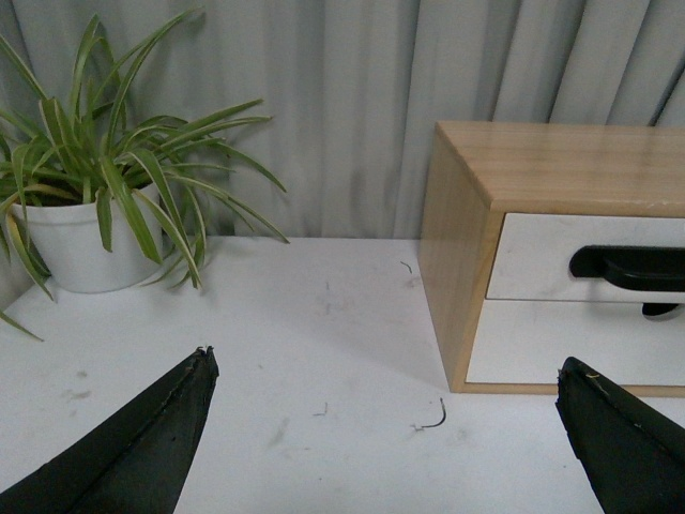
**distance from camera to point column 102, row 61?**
Around 54.8 centimetres.

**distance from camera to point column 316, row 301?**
Around 55.4 centimetres.

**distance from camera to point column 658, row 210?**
Around 32.0 centimetres.

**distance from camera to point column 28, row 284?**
Around 55.9 centimetres.

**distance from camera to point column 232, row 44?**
Around 54.2 centimetres.

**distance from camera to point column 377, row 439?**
Around 37.5 centimetres.

